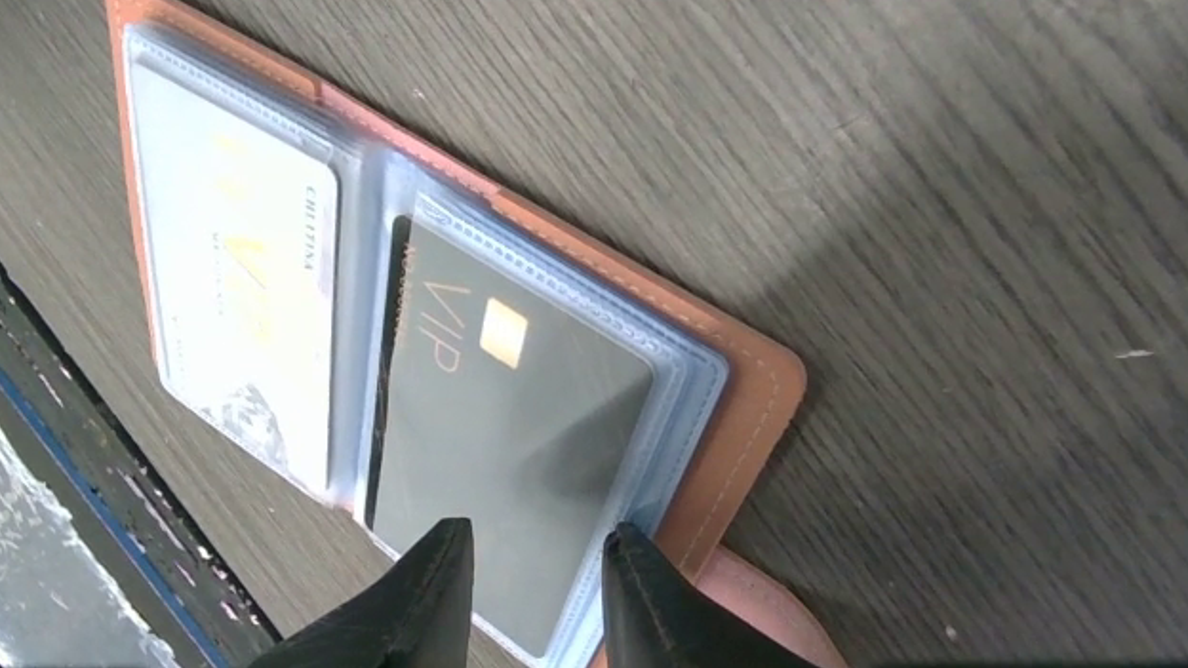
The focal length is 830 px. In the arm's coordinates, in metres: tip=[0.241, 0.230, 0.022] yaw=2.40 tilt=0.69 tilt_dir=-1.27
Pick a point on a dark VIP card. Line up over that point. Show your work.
Dark VIP card: pixel (513, 410)
Spot straight below the gripper: (555, 519)
Gap right in the image: about -0.008 m
Gap up in the image: about 0.021 m
Image right, in the arm's axes = (cos(yaw), sin(yaw)) = (cos(2.40), sin(2.40)) = (-0.737, 0.675)
Image up, in the arm's axes = (-sin(yaw), cos(yaw)) = (-0.675, -0.737)
Move = gap right * image right + gap up * image up = -0.008 * (-0.737, 0.675) + 0.021 * (-0.675, -0.737) = (-0.008, -0.021) m
Goal = tip + move = (0.241, 0.230) + (-0.008, -0.021) = (0.233, 0.209) m
Distance to move = sqrt((-0.008)^2 + (-0.021)^2) = 0.022 m
Lined up before the move (within 0.02 m)? 0.022 >= 0.02, so no
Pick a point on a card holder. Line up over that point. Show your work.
Card holder: pixel (762, 375)
Spot straight below the gripper: (555, 519)
Gap right in the image: about 0.034 m
Gap up in the image: about 0.038 m
Image right, in the arm's axes = (cos(yaw), sin(yaw)) = (cos(2.40), sin(2.40)) = (-0.737, 0.675)
Image up, in the arm's axes = (-sin(yaw), cos(yaw)) = (-0.675, -0.737)
Move = gap right * image right + gap up * image up = 0.034 * (-0.737, 0.675) + 0.038 * (-0.675, -0.737) = (-0.051, -0.005) m
Goal = tip + move = (0.241, 0.230) + (-0.051, -0.005) = (0.190, 0.225) m
Distance to move = sqrt((-0.051)^2 + (-0.005)^2) = 0.051 m
Lined up before the move (within 0.02 m)? 0.051 >= 0.02, so no
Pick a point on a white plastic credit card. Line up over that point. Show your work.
White plastic credit card: pixel (238, 278)
Spot straight below the gripper: (555, 519)
Gap right in the image: about -0.078 m
Gap up in the image: about 0.032 m
Image right, in the arm's axes = (cos(yaw), sin(yaw)) = (cos(2.40), sin(2.40)) = (-0.737, 0.675)
Image up, in the arm's axes = (-sin(yaw), cos(yaw)) = (-0.675, -0.737)
Move = gap right * image right + gap up * image up = -0.078 * (-0.737, 0.675) + 0.032 * (-0.675, -0.737) = (0.036, -0.076) m
Goal = tip + move = (0.241, 0.230) + (0.036, -0.076) = (0.277, 0.154) m
Distance to move = sqrt(0.036^2 + (-0.076)^2) = 0.084 m
Lined up before the move (within 0.02 m)? 0.084 >= 0.02, so no
